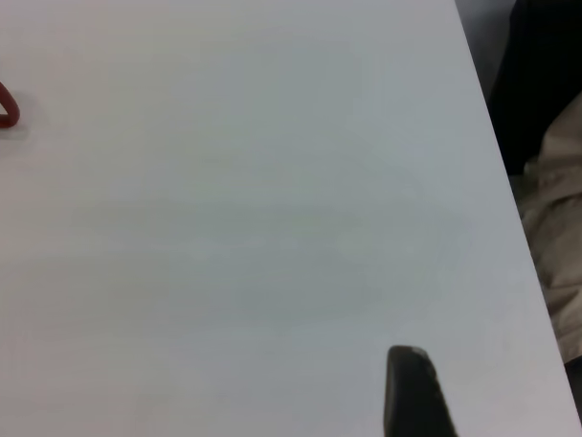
Along the camera's viewing axis, point (323, 283) is 481mm out.
Point (574, 269) is at a depth of 809mm.
Point (567, 410) lies at roughly 445mm from the camera.
The distance separating point (182, 140) and point (567, 410) is roughly 392mm.
When point (182, 140) and point (131, 405) are compared by camera distance, the farther is point (182, 140).
Along the camera's viewing axis, point (33, 15) is 607mm out.
As the crow flies, point (323, 283) to point (20, 143) is 298mm.
Between point (33, 15) and point (131, 405), the distance is 421mm.
